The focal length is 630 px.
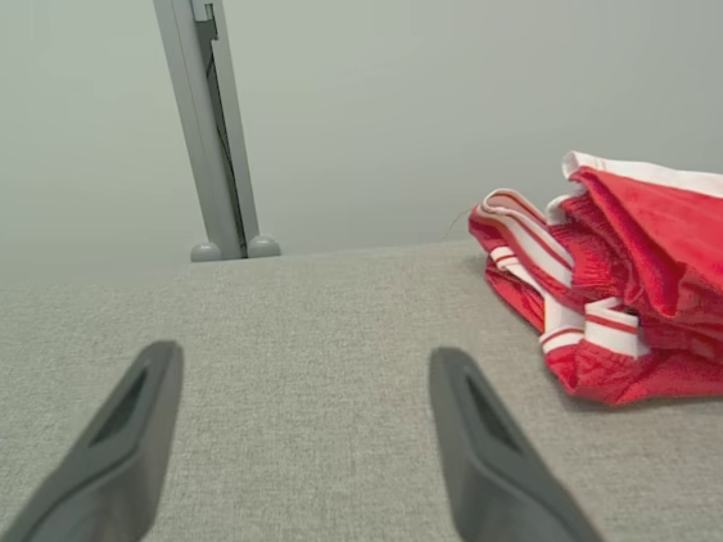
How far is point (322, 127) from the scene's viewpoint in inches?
28.04

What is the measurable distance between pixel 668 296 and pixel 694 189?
126 mm

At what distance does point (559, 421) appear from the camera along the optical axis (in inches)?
11.44

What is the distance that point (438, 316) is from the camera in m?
0.37

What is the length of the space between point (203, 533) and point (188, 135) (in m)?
0.55

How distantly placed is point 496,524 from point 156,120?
0.69 m

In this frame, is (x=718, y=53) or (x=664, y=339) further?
(x=718, y=53)

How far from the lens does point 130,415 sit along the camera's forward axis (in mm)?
85

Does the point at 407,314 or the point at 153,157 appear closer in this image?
the point at 407,314

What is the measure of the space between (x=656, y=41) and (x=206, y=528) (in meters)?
0.65

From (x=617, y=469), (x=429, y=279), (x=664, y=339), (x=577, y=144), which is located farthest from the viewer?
(x=577, y=144)

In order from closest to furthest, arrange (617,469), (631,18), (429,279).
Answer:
1. (617,469)
2. (429,279)
3. (631,18)

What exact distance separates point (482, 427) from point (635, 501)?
0.651 feet

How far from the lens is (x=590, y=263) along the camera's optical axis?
0.32 metres

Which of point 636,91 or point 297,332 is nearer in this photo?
point 297,332

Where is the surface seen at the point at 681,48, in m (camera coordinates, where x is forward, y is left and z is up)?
(0.677, -0.320, 0.223)

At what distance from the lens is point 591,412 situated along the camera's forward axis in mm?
295

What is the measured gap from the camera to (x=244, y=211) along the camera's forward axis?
76.6 centimetres

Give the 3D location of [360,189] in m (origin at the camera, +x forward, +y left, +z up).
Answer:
(0.748, 0.003, 0.095)

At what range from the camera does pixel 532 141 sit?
2.371ft

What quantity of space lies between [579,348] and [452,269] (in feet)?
0.51

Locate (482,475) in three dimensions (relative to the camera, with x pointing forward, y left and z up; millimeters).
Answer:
(81, -16, -26)

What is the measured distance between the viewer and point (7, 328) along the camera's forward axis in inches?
15.59
